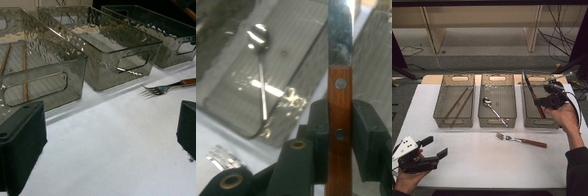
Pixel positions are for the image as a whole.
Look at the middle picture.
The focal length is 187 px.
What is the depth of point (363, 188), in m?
0.204
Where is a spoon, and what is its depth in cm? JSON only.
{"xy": [258, 39], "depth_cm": 28.7}
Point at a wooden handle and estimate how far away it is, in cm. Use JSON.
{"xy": [339, 110], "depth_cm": 9.1}
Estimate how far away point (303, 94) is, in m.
0.231
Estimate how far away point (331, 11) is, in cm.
9.2
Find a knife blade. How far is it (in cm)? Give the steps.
Pixel: (340, 27)
Edge pixels: (328, 101), (352, 101)
Size in the image = 352 − 328 = 24 px
Physical size ≈ 1.2 cm
Depth = focal length × physical size ÷ size in the image = 187 × 1.2 ÷ 24 = 9.3 cm
